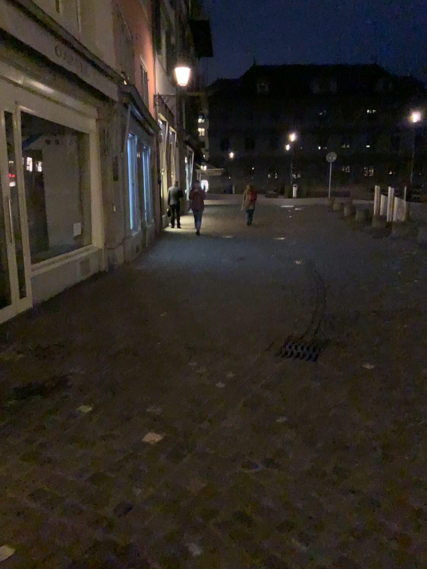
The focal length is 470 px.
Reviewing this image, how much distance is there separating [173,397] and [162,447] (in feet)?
2.15

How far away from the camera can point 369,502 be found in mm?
2096

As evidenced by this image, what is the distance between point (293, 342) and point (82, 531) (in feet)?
9.65

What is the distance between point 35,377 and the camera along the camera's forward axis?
11.6 ft

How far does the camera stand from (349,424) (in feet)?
9.36

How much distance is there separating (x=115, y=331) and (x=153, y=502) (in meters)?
2.79

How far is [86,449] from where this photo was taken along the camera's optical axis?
254 cm

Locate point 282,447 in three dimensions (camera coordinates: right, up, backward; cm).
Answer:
(38, -92, -258)

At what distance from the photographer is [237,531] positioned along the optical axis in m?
1.89

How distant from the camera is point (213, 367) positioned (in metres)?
3.84

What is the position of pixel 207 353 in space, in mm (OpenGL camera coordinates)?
(-51, -662, -4156)

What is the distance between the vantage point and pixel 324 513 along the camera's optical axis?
2.02m

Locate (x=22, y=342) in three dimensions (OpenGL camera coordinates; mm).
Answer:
(-1759, -592, -4363)

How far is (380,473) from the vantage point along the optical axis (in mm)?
2322

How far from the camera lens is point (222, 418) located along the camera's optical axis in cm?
293

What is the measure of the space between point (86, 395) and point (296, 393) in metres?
1.45

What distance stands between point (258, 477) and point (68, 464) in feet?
3.12
